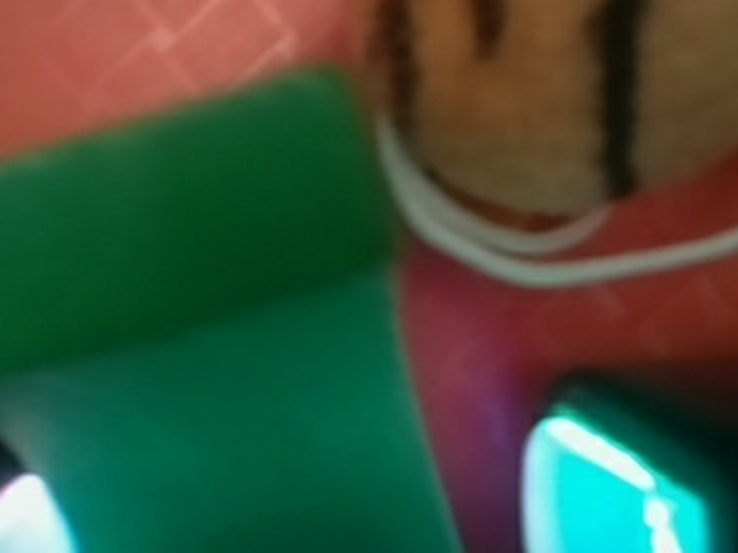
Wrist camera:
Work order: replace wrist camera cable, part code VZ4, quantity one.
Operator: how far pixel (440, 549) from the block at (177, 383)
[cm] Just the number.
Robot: 2.5
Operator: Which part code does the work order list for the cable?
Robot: Part code VZ4
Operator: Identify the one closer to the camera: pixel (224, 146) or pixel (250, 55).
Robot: pixel (224, 146)
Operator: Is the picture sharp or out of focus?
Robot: It is out of focus, with most edges looking soft and blurry.
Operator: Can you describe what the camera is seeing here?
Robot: This is a blurry close-up over a red surface with a faint pattern of pale lines. A large green shape fills much of the left side, and a tan object with dark stripes sits at the top right with a pale cord curving below it. A bright turquoise glowing area with a dark edge is at the lower right.
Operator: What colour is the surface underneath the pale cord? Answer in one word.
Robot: Red
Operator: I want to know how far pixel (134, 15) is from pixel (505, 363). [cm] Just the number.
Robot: 5.0
